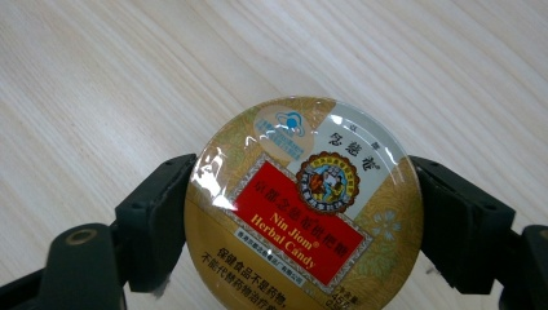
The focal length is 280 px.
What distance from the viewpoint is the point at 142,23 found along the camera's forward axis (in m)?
0.162

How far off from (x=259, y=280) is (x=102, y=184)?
121 mm

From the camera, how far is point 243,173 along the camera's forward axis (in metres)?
0.071

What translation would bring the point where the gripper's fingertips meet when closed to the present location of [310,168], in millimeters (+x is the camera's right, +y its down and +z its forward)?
(1, -3, -41)

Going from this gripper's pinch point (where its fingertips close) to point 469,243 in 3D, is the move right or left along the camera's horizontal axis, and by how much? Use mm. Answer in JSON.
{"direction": "right", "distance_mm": 35}

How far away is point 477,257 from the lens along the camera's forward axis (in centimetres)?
6.3

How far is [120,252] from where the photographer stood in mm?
61

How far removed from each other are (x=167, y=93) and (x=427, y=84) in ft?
0.487

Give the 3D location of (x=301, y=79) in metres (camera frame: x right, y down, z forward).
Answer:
(0.016, -0.043, 0.160)

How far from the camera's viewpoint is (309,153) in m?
0.071

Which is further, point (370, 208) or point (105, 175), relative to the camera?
point (105, 175)

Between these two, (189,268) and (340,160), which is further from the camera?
(189,268)

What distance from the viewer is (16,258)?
14.7cm

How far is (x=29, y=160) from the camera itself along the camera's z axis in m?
0.153

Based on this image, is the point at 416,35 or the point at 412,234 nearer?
the point at 412,234

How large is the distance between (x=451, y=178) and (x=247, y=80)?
0.116 metres

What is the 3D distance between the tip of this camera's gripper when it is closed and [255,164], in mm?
43

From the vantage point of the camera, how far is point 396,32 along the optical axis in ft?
0.539

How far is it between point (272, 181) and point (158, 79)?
4.70 inches

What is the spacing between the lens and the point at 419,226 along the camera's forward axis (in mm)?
72

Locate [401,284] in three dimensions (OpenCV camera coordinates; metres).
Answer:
(0.033, 0.033, 0.071)

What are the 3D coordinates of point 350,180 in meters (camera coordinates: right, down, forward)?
(0.020, 0.006, 0.071)

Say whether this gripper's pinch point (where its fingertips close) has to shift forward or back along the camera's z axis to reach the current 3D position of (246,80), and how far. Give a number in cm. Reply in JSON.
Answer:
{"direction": "forward", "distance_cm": 4.7}

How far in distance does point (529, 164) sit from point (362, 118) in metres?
0.150
